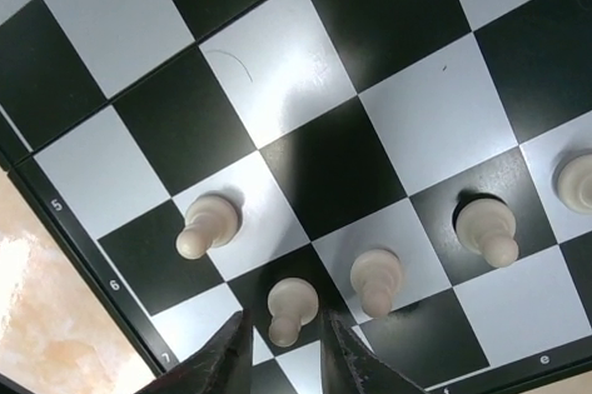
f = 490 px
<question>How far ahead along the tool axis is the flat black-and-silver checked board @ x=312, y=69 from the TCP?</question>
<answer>~3.9 cm</answer>
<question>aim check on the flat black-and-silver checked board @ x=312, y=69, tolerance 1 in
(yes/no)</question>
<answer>No</answer>
